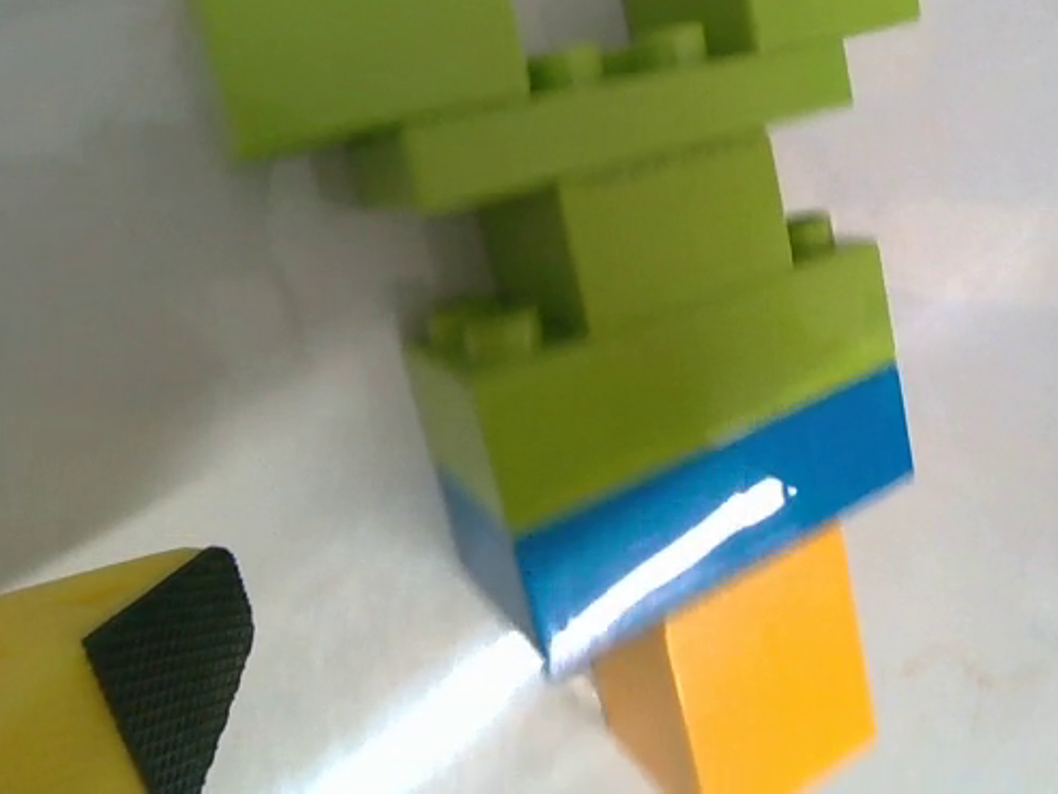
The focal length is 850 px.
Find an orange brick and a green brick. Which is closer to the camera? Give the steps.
Orange brick: at (739, 696), depth ≈ 11.6 cm
Green brick: at (344, 37), depth ≈ 8.7 cm
Comparison: 8.7 < 11.6
Answer: green brick
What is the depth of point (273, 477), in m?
0.11
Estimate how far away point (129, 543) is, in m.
0.10
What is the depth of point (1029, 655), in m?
0.20
